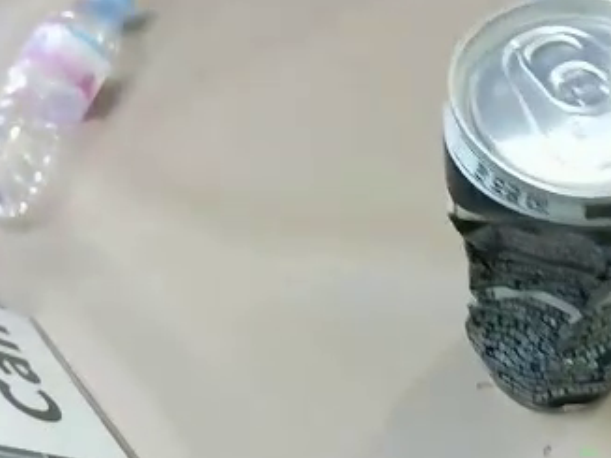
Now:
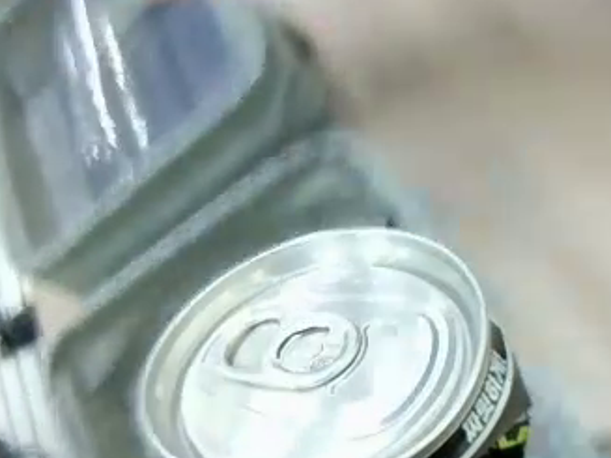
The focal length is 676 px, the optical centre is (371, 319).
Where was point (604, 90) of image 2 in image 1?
[148, 114]
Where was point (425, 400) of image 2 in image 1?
moved
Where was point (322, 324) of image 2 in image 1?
moved
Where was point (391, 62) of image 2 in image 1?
out of view
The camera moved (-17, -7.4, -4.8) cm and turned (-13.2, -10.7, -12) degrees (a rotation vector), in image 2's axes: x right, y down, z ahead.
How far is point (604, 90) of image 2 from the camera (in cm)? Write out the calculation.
Match in image 1: (148, 114)
Lens distortion: too large to triangulate
Depth by eye: about 38.5 cm
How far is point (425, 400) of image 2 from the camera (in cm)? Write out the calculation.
Match in image 1: it moved, so can't triangulate
Depth by eye: about 10.1 cm
